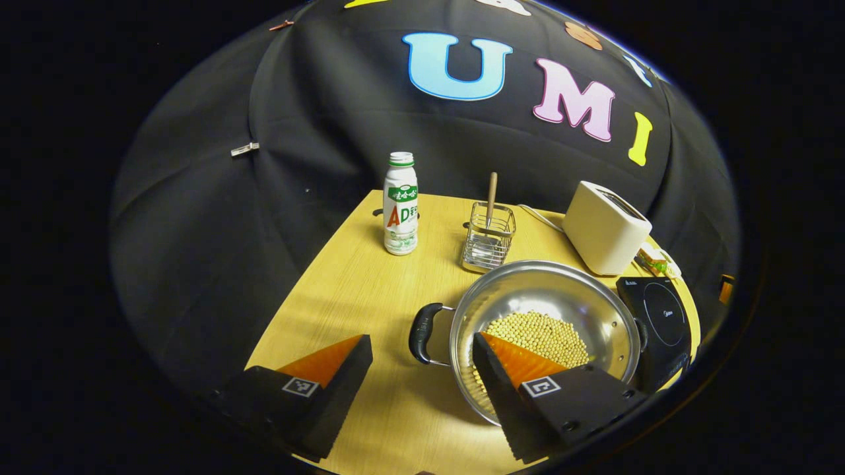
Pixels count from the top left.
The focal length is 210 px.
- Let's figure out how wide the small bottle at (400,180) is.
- 2.1 inches.
